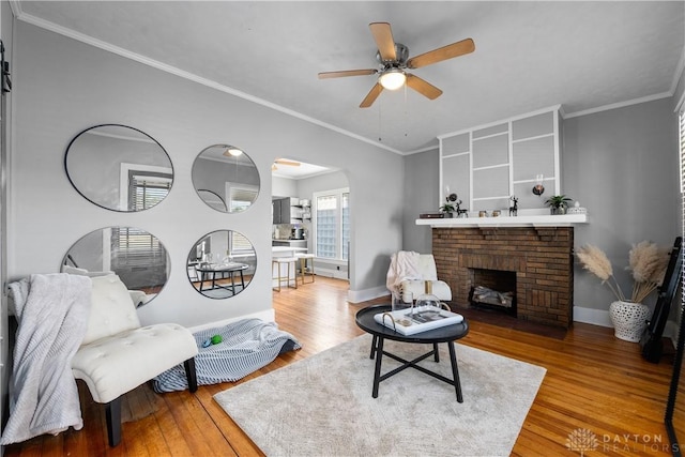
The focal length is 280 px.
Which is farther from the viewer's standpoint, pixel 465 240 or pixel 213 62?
pixel 465 240

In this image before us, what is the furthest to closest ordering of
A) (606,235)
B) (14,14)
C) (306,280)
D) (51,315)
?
(306,280) → (606,235) → (14,14) → (51,315)

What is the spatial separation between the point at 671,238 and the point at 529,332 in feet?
6.16

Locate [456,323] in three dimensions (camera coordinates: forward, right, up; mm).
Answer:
(2211, 886, -740)

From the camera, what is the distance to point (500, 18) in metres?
2.13

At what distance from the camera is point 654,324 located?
2.78 metres

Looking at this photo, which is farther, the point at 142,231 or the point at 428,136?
the point at 428,136

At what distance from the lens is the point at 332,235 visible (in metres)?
7.36

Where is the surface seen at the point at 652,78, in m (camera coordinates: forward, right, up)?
(2.94, 3.20, 1.55)

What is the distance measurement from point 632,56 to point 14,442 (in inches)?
206

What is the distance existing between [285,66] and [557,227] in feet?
12.2

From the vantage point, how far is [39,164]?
86.0 inches

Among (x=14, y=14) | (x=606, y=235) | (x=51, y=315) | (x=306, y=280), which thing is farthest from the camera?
(x=306, y=280)

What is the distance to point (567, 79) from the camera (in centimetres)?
297

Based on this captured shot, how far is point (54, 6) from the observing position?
6.75 ft

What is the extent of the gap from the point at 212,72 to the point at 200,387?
114 inches

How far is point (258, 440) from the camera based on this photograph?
1629mm

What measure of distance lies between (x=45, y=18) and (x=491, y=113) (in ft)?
15.0

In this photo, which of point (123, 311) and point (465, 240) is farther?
point (465, 240)

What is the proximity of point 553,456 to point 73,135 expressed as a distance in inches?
156

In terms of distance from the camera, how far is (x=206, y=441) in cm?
164

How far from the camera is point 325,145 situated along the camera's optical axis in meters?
4.23

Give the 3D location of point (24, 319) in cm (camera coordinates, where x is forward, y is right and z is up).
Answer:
(164, -183, -52)
